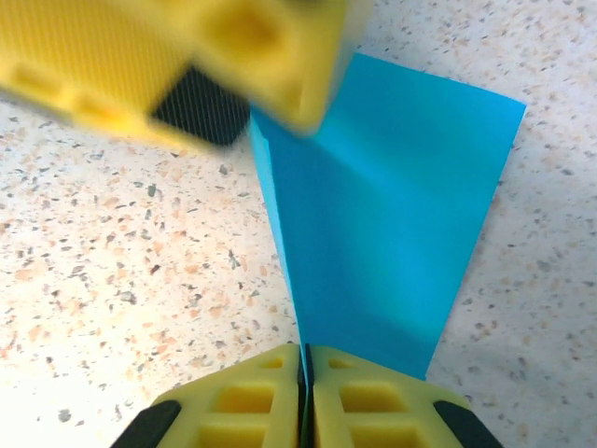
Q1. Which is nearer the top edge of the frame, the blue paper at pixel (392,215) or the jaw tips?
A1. The blue paper at pixel (392,215) is closer to the top edge than the jaw tips.

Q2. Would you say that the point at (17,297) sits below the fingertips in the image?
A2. Nope.

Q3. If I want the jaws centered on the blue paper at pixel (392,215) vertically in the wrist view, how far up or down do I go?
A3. In the eye-in-hand camera, the up/down gap between the gripper's aim and the blue paper at pixel (392,215) is 21 millimeters up.

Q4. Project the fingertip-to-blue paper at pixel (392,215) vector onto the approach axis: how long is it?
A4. The blue paper at pixel (392,215) lies ahead of the gripper tips, along the gripper axis, by 45 millimeters.

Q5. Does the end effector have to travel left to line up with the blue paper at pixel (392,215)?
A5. nope

